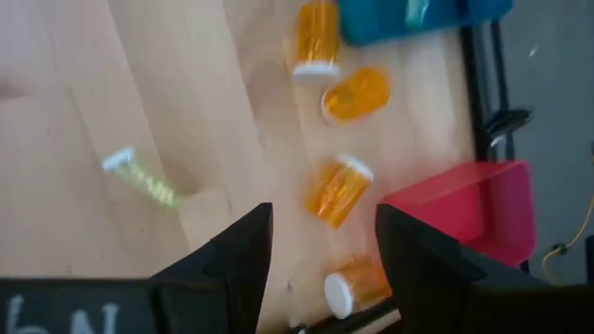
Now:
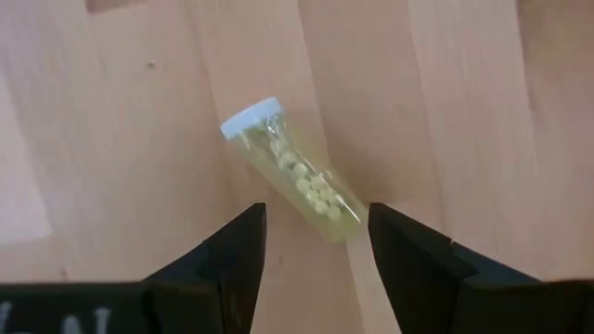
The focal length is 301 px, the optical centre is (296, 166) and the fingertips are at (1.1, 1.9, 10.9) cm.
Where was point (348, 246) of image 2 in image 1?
[180, 216]
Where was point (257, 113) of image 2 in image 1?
[123, 155]
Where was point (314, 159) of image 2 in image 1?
[154, 171]
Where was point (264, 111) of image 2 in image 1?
[125, 150]
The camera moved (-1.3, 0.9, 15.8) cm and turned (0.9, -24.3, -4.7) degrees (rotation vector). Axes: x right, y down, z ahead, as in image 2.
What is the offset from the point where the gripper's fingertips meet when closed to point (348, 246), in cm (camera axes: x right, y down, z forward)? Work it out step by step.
Same point in image 1: (180, 216)
Lens distortion: small
Without the rotation = (180, 216) rotated by (-0.9, 24.3, 4.7) degrees = (309, 213)
Disparity in x = 309 - 348 = -39 px
Pixels from centre = 309 - 296 = 13 px
Depth = (focal length * move right - pixels from centre * move ahead) / disparity = (301 * (-1.3) - 13 * 15.8) / (-39) = (-391.3 - 205.4) / (-39) = -596.7 / (-39) = 15.3 cm
Right of the camera = (x - centre x) * depth / focal length = (348 - 296) * 15.3 / 301 = 2.6 cm
Down from the camera = (y - centre y) * depth / focal length = (246 - 166) * 15.3 / 301 = 4.1 cm
Offset = (right, down, depth) - fingertips = (2.6, 4.1, 15.3) - (1.1, 1.9, 10.9) = (1.5, 2.2, 4.4) cm
Between the fingers? no
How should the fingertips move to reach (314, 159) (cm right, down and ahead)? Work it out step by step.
Same point in image 1: (154, 171)
Lens distortion: small
Without the rotation = (154, 171) rotated by (-0.9, 24.3, 4.7) degrees = (291, 170)
Disparity in x = 291 - 314 = -23 px
Pixels from centre = 291 - 296 = -5 px
Depth = (focal length * move right - pixels from centre * move ahead) / disparity = (301 * (-1.3) - (-5) * 15.8) / (-23) = (-391.3 - (-79)) / (-23) = -312.3 / (-23) = 13.6 cm
Right of the camera = (x - centre x) * depth / focal length = (314 - 296) * 13.6 / 301 = 0.8 cm
Down from the camera = (y - centre y) * depth / focal length = (159 - 166) * 13.6 / 301 = -0.3 cm
Offset = (right, down, depth) - fingertips = (0.8, -0.3, 13.6) - (1.1, 1.9, 10.9) = (-0.3, -2.2, 2.7) cm
Between the fingers? no
